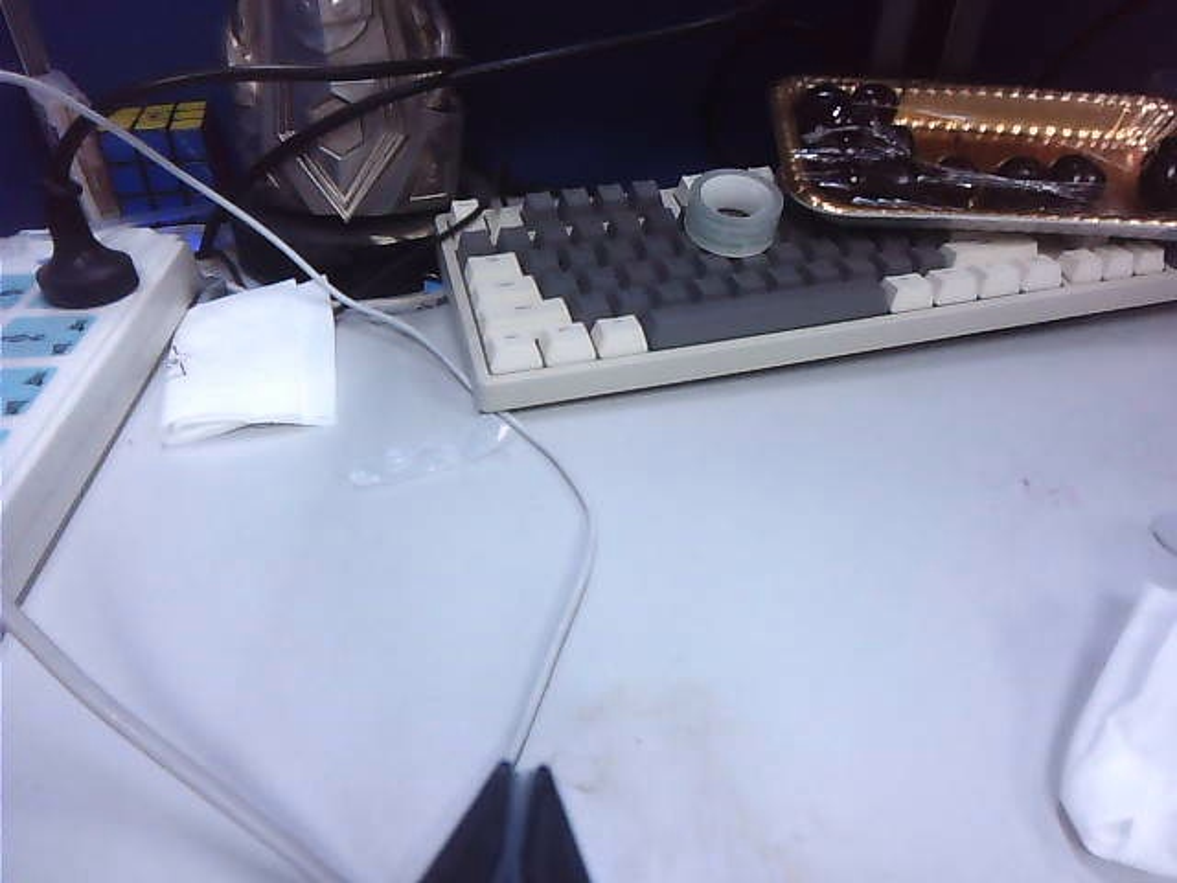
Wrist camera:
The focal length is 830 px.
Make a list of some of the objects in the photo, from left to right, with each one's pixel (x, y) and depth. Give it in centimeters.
1. white power strip: [70, 379]; 32.3 cm
2. white folded tissue: [265, 355]; 38.6 cm
3. silver robot helmet figure: [399, 159]; 43.7 cm
4. white mechanical keyboard: [576, 293]; 38.4 cm
5. clear tape roll: [729, 212]; 41.6 cm
6. dark round fruit: [828, 105]; 45.3 cm
7. clear plastic wrapper: [867, 151]; 42.7 cm
8. dark round fruit: [872, 103]; 45.1 cm
9. dark round fruit: [887, 177]; 41.5 cm
10. dark round fruit: [894, 138]; 43.2 cm
11. gold plastic tray: [988, 126]; 47.2 cm
12. dark round fruit: [1021, 168]; 43.8 cm
13. dark round fruit: [1084, 179]; 43.1 cm
14. white folded tissue: [1119, 790]; 23.0 cm

